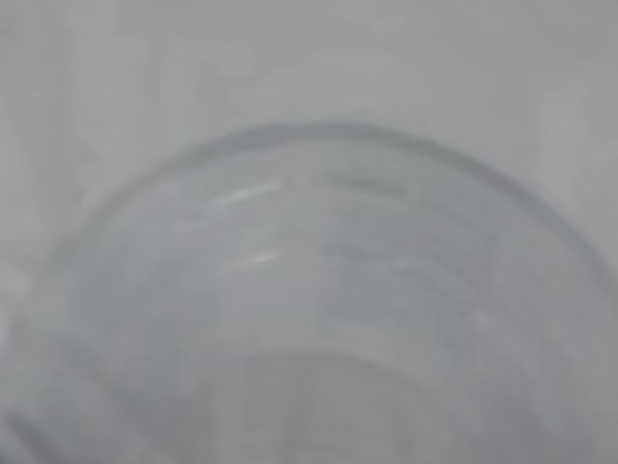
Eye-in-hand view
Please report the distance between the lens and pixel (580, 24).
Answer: That's 35.2 cm.
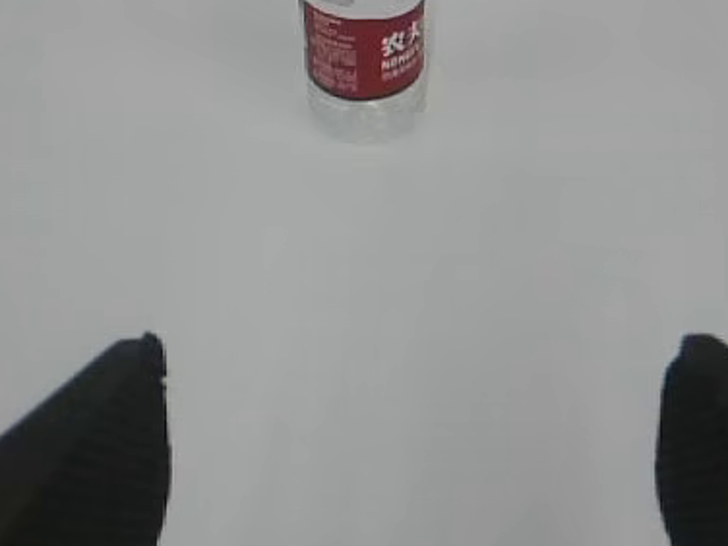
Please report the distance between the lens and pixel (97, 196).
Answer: That's 48.2 cm.
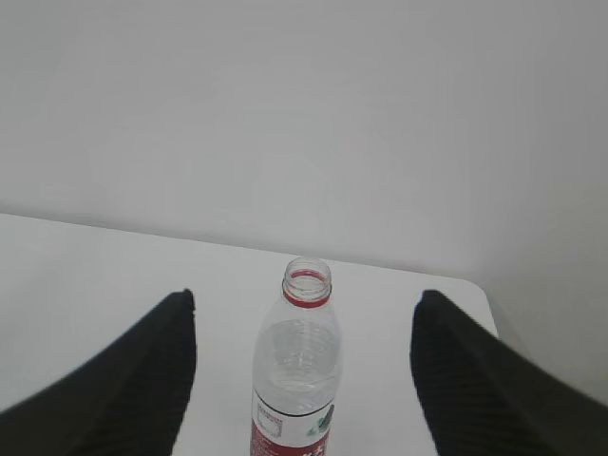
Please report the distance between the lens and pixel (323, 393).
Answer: That's 31.2 cm.
